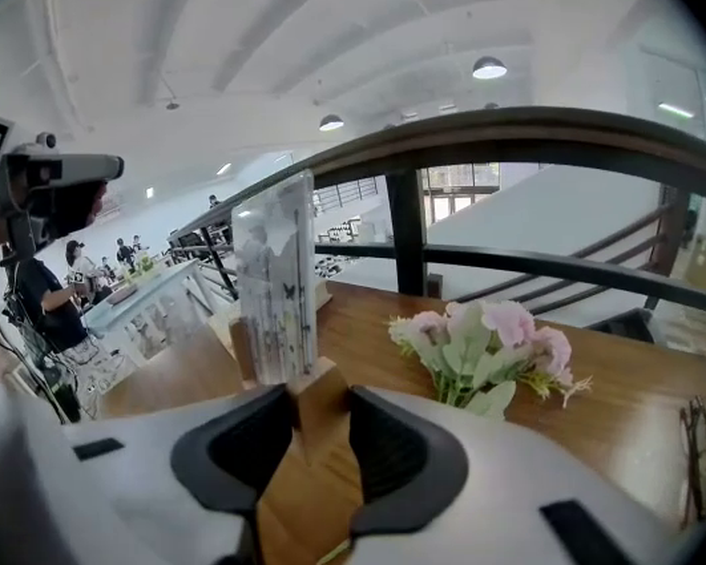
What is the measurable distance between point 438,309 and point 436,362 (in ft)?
0.487

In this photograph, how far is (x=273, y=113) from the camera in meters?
3.819

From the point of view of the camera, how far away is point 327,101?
14.882ft

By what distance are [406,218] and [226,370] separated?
1.388 ft

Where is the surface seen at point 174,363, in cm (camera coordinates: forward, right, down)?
(29.8, -35.7, 16.8)

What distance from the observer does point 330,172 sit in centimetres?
39.4

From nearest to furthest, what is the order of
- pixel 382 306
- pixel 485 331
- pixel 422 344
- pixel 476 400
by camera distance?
pixel 476 400 → pixel 485 331 → pixel 422 344 → pixel 382 306

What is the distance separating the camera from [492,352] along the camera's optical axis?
0.543 feet

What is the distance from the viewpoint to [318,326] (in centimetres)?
34.2

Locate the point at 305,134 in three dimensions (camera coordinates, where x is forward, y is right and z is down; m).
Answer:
(4.661, -1.196, -4.037)

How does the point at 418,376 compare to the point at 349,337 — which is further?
the point at 349,337

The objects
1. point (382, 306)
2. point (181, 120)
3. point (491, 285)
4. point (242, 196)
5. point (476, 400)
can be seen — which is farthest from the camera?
point (181, 120)

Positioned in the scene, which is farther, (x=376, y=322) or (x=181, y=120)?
(x=181, y=120)

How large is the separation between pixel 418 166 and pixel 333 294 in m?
0.291

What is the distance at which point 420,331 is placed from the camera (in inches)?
8.70

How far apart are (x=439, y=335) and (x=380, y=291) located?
197 mm

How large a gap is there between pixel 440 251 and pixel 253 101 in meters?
5.594

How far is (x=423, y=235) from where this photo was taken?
388 mm

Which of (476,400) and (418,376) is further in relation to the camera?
(418,376)

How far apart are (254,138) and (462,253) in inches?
216.52

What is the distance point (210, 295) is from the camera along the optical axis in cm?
132.0

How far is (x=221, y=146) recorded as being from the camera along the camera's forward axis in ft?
11.297

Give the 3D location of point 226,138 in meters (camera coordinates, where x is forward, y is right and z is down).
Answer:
(3.425, -2.739, -3.288)
